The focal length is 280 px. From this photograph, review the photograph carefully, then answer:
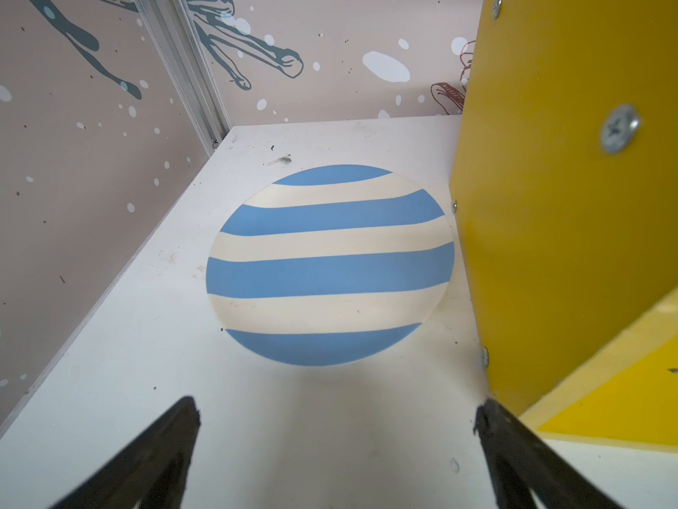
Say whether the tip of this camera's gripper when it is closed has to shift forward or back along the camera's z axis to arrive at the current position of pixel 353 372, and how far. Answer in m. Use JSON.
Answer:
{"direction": "forward", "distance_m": 0.084}

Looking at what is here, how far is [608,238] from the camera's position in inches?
2.96

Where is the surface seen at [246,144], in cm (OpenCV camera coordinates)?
(-12.5, -13.9, 38.4)

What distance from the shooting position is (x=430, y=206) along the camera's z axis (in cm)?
25.2

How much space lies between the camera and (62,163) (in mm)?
272

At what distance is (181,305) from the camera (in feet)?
0.759

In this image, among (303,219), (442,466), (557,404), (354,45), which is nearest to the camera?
(557,404)

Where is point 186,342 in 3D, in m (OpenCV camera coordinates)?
(-0.111, 0.059, 0.209)

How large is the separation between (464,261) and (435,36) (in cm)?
29.1

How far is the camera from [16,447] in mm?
179

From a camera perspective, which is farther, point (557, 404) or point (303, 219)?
point (303, 219)

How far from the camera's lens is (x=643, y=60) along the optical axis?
0.213ft

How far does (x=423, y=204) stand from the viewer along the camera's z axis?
25.5cm

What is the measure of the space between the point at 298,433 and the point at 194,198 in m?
0.262

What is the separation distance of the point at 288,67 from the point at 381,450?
0.429 meters

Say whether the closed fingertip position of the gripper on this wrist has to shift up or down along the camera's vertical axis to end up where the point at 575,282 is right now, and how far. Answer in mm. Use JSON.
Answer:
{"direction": "up", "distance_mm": 40}

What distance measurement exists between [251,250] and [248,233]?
0.070ft

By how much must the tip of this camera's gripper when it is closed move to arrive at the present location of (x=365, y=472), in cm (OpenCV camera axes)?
(1.3, 5.6, 5.2)

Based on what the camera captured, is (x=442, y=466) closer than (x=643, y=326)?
No

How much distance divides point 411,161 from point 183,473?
0.301 meters

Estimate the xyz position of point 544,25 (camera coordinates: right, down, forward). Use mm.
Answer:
(79, -82, 107)

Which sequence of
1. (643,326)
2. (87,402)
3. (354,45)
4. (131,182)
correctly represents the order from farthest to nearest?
1. (354,45)
2. (131,182)
3. (87,402)
4. (643,326)

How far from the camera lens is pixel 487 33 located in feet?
0.556

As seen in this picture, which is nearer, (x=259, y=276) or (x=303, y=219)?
(x=259, y=276)

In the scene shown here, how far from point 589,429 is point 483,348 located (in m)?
0.055

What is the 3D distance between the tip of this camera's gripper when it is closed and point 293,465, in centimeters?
8.5

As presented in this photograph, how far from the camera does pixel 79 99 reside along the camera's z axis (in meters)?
0.281
